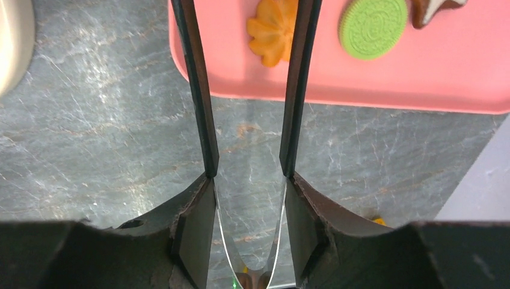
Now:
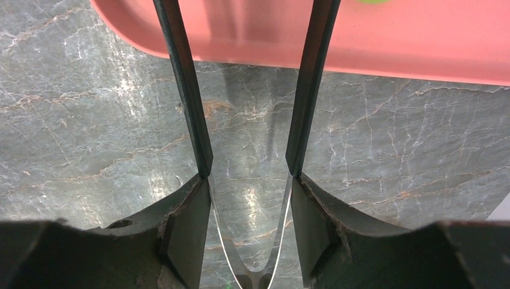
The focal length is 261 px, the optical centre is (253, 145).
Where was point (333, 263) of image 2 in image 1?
on the gripper
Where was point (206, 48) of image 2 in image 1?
[248, 89]
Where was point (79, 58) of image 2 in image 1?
[148, 95]
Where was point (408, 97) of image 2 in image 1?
[386, 118]
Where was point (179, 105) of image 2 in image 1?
[218, 127]
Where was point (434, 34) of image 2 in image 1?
[403, 77]
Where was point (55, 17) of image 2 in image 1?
[137, 67]
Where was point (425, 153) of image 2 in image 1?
[398, 158]
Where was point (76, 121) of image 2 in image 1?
[136, 142]
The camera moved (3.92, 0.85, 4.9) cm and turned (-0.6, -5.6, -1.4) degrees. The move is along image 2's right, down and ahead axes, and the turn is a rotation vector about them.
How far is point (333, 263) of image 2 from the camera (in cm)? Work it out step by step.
In image 1: it moves with the camera, so can't triangulate
Estimated depth ≈ 6.9 cm
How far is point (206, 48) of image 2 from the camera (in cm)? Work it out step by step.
In image 1: (248, 89)
Lens distortion: small
With the camera's turn undone = (248, 89) rotated by (0.6, 5.6, 1.4) degrees = (275, 86)
Disparity in x = 275 − 206 = 69 px
Pixels from centre = 275 − 253 = 22 px
Depth = (focal length × move right − pixels from centre × move ahead) ÷ disparity = (261 × 3.92 − 22 × 4.9) ÷ 69 = (1023.12 − 107.8) ÷ 69 = 915.32 ÷ 69 = 13.3 cm
